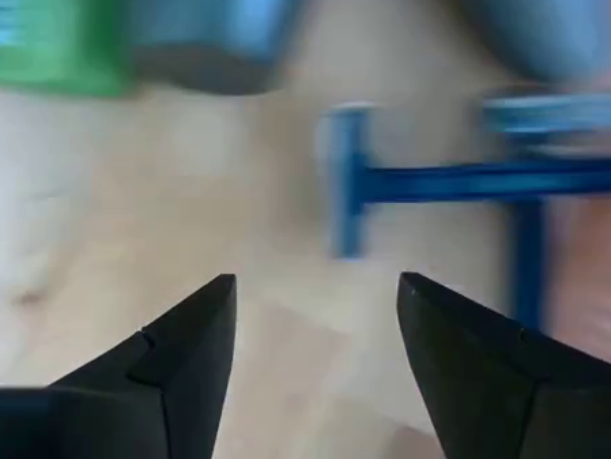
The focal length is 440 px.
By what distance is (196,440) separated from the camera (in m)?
0.074

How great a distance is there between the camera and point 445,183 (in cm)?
10.5

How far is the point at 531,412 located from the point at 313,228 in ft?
0.251

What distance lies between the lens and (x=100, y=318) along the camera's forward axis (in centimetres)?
13.3

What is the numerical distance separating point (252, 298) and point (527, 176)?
81 mm

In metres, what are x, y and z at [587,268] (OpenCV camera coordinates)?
(0.086, 0.012, 0.139)

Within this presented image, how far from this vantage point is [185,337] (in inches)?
2.86

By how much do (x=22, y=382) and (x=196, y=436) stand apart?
0.094m

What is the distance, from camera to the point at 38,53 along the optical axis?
9.4 centimetres

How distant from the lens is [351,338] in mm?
139

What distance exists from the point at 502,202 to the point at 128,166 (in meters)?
0.109

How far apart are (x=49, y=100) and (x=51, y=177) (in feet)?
0.071

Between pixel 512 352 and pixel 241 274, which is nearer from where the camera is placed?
pixel 512 352

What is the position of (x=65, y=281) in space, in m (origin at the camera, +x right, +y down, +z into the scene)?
(-0.072, 0.016, 0.129)

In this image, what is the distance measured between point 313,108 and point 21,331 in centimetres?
11.1

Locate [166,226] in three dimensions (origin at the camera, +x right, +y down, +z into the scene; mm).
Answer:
(-41, -1, 128)

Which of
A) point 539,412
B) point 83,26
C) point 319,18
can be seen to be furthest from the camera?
point 319,18

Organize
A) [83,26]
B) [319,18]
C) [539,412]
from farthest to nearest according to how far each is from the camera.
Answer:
[319,18]
[83,26]
[539,412]

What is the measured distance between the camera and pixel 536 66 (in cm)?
11.7

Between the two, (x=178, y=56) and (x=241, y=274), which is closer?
(x=178, y=56)

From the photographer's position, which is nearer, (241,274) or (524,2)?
(524,2)

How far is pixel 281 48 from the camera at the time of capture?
88 mm

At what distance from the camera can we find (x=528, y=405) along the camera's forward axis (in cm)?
6.8
